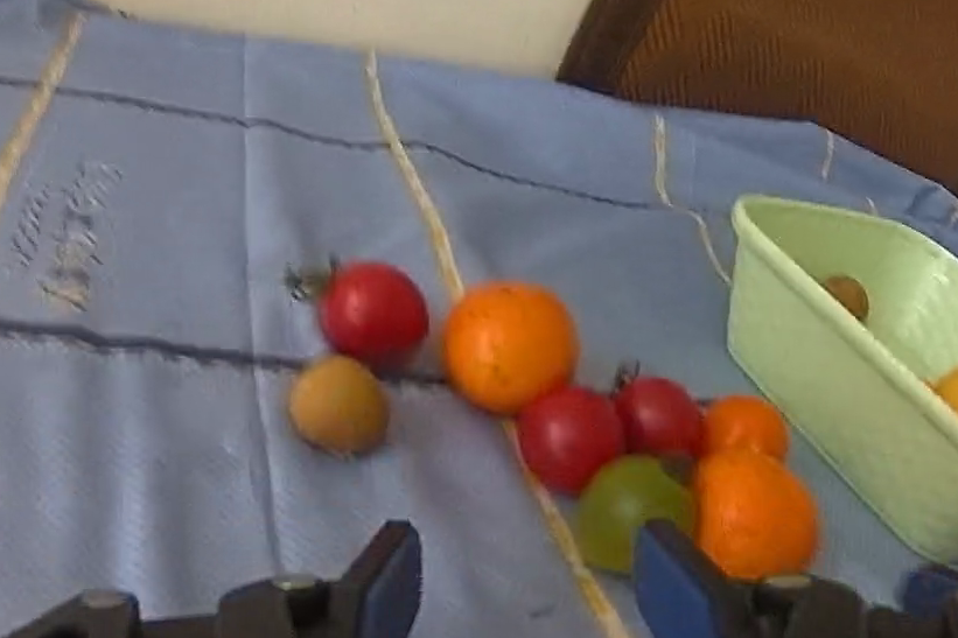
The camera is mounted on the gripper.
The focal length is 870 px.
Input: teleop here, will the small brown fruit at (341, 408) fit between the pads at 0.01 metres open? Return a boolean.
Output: False
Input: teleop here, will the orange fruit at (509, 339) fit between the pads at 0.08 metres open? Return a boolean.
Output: True
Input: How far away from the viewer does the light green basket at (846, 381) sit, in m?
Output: Roughly 0.278 metres.
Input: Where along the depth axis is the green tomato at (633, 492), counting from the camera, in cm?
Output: Roughly 20.5 centimetres.
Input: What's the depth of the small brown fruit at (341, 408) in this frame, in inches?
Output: Roughly 8.0 inches.
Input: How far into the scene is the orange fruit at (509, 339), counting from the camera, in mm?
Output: Roughly 232 millimetres.
